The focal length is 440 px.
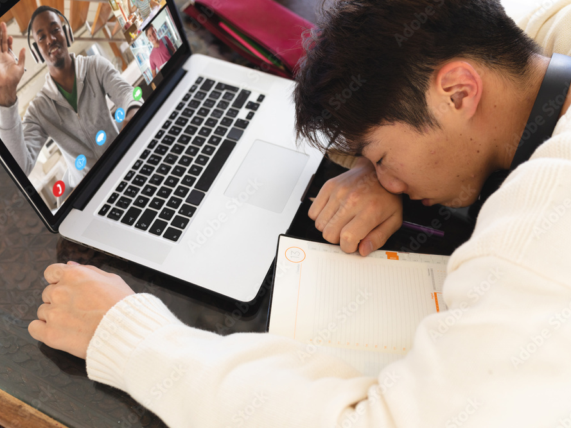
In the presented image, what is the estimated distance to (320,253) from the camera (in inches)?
27.0

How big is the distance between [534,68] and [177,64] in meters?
0.68

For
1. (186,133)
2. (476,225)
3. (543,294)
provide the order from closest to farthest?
(543,294) → (476,225) → (186,133)

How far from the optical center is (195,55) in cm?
99

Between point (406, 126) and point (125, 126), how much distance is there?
1.70 ft

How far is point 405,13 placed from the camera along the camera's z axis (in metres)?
0.62

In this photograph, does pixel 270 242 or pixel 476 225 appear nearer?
pixel 476 225

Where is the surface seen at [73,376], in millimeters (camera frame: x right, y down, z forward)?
(-297, 228, 611)

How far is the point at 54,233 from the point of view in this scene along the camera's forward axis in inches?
30.1

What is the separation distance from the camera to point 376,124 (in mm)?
688

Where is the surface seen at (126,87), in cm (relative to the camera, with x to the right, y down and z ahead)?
(-30, -24, 81)

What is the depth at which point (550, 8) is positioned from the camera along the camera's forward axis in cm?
86

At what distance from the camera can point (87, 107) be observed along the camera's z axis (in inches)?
29.2

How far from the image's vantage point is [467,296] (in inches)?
18.5

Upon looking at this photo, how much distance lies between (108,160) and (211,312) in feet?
1.16

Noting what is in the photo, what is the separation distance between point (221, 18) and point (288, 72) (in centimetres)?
22

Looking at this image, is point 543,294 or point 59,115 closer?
point 543,294

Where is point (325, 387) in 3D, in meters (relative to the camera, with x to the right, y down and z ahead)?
(0.05, 0.20, 0.51)

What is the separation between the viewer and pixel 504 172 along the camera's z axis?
796 mm

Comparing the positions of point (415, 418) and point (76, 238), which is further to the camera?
point (76, 238)

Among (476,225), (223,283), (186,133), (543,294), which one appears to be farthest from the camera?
(186,133)

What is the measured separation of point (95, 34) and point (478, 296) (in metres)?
0.70

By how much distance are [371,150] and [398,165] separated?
0.17ft
